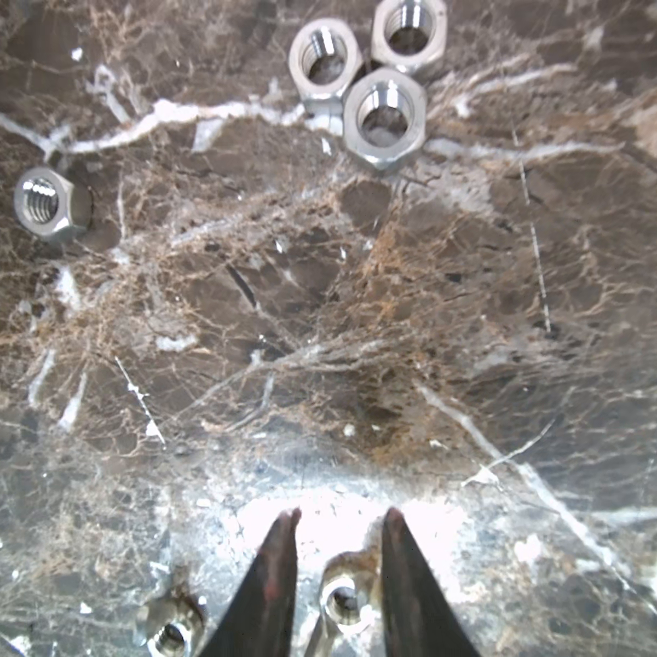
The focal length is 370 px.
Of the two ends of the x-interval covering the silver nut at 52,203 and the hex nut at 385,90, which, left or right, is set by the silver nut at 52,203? left
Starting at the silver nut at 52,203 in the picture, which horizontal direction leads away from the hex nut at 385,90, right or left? left
